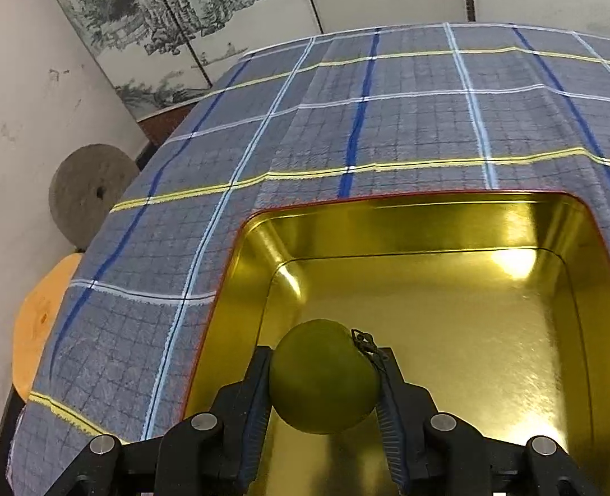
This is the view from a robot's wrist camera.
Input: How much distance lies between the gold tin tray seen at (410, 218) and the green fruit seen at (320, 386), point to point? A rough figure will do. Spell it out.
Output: ten centimetres
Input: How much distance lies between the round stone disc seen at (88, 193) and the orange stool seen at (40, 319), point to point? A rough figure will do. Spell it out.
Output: eighty-seven centimetres
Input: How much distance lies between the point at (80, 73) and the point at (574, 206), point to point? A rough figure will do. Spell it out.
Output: one hundred seventy-six centimetres
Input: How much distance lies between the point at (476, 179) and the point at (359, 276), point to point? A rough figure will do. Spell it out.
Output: eleven centimetres
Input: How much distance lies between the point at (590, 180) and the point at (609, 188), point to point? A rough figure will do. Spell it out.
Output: two centimetres
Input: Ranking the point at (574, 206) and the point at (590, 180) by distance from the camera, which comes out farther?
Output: the point at (590, 180)
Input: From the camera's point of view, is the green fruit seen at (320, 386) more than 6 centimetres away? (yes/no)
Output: yes
